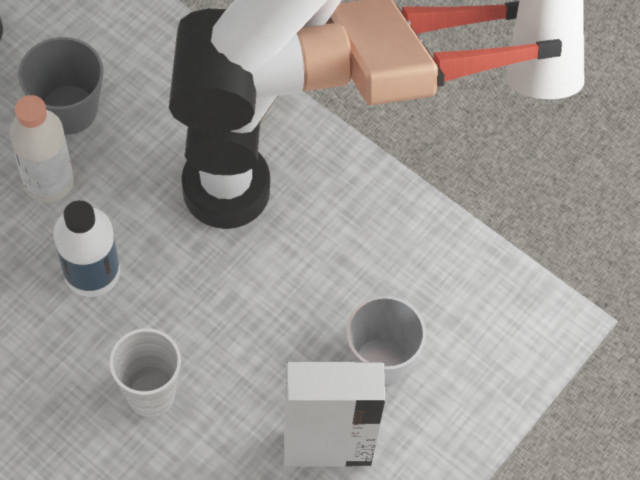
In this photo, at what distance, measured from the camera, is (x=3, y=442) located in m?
1.541

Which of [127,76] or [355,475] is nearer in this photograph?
[355,475]

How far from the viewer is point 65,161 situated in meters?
1.616

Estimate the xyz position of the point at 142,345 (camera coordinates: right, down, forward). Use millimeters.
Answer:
(-174, 104, 1521)

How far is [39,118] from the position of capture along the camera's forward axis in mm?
1534

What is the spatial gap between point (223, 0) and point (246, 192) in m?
1.288

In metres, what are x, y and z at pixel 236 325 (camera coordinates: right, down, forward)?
(-0.086, 0.089, 1.605)

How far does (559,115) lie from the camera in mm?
2775

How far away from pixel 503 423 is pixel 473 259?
7.28 inches

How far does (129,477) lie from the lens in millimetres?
1530

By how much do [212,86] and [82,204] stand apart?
306mm

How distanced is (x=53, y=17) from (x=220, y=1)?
1.114 meters

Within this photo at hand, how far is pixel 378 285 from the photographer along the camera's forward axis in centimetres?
163.1

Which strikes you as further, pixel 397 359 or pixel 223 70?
pixel 397 359

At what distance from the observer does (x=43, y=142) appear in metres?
1.561

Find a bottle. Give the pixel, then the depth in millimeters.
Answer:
(86, 249), 1526 millimeters

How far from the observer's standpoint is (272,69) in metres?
1.289
